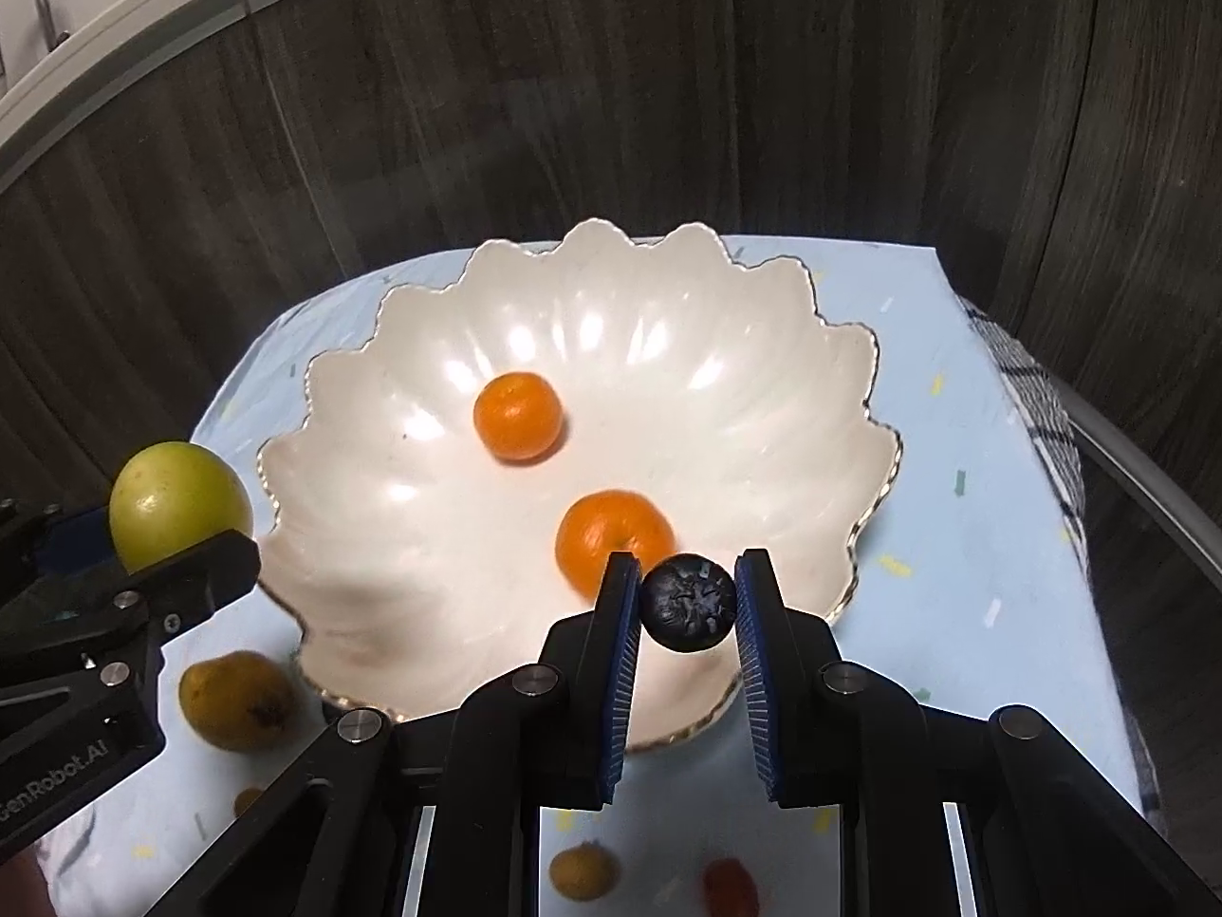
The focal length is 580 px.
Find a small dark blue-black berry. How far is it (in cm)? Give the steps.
Pixel: (690, 602)
Edges: (687, 553), (687, 653)
Apparent size = 653 − 553 = 100 px
Real size ≈ 2.1 cm
Distance from the camera = focal length × real size ÷ apparent size = 580 × 2.1 ÷ 100 = 12.2 cm
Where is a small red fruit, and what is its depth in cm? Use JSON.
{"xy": [731, 893], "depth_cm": 14.8}
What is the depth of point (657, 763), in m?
0.19
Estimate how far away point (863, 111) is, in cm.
42.5
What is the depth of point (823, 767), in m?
0.06
